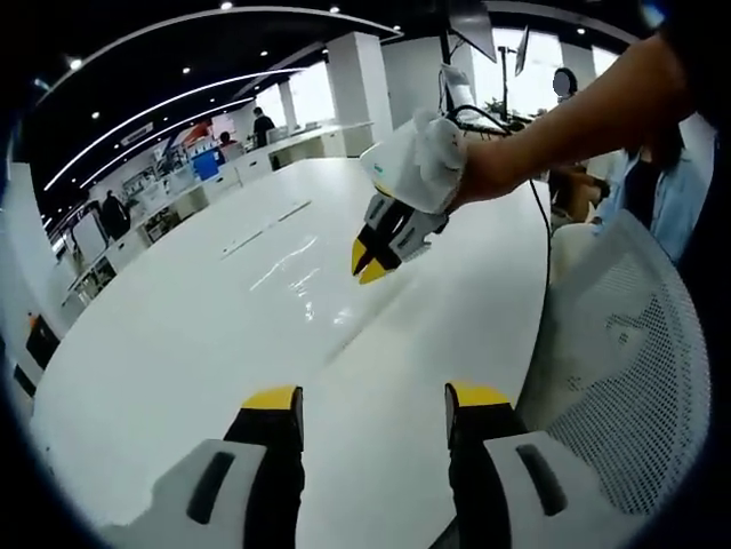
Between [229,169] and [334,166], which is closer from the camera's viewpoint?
[334,166]

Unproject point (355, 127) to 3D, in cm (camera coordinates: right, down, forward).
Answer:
(-24.3, -211.2, 295.8)

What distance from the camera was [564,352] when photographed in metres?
0.197

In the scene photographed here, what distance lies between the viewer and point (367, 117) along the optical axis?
3281 mm

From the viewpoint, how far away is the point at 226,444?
0.054m

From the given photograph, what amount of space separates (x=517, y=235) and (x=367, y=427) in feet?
1.307

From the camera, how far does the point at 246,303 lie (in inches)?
13.36

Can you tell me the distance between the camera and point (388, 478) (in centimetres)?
14.7

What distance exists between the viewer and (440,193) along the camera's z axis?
0.163 meters

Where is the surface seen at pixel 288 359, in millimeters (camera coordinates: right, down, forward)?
(-97, 95, 254)

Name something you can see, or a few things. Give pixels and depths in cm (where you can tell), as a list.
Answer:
- clear plastic zip bag (299, 265)
- white mesh chair (623, 366)
- white table (171, 343): 28.5 cm

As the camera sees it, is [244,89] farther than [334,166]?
Yes

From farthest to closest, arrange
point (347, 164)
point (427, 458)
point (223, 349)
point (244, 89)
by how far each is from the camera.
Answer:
point (244, 89) → point (347, 164) → point (223, 349) → point (427, 458)

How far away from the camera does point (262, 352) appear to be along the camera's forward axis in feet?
0.868

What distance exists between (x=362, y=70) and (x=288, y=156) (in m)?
1.760

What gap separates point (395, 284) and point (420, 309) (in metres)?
0.057

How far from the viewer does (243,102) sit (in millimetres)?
4285

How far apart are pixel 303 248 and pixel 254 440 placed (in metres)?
0.402
